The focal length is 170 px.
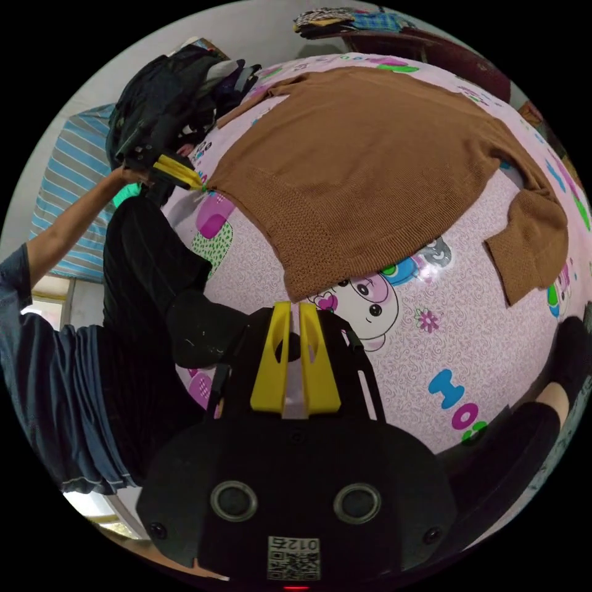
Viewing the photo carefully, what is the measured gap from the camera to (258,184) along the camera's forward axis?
0.773 feet

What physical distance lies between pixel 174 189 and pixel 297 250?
56.2 centimetres

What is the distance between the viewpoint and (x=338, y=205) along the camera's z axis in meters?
0.18

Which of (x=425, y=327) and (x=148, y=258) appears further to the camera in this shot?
(x=148, y=258)

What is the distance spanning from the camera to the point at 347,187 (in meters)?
0.18

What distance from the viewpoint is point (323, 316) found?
0.10 meters

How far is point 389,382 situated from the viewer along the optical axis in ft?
0.49

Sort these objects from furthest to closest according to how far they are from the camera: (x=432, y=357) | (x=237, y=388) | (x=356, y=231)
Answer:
(x=356, y=231)
(x=432, y=357)
(x=237, y=388)

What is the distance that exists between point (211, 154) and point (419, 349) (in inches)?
24.03

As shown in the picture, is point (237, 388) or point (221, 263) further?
point (221, 263)

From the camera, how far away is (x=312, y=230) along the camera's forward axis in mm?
191

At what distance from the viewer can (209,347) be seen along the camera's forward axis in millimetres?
187

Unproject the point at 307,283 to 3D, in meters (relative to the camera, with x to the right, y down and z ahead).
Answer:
(0.015, -0.020, 0.187)

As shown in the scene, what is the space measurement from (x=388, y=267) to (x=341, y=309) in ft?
0.21

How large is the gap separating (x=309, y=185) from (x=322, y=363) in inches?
8.50

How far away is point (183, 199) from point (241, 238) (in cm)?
32.2

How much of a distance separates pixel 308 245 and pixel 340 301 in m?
0.07

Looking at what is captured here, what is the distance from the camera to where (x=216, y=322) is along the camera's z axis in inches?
7.70

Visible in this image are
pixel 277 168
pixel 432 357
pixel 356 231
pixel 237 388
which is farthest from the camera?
pixel 277 168

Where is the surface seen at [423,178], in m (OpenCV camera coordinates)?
(0.150, -0.142, 0.136)

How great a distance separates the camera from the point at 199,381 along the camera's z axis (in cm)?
27.2

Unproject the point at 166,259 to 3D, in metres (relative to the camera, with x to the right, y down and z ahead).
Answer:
(-0.214, -0.072, 0.242)

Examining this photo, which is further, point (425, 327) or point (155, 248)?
point (155, 248)
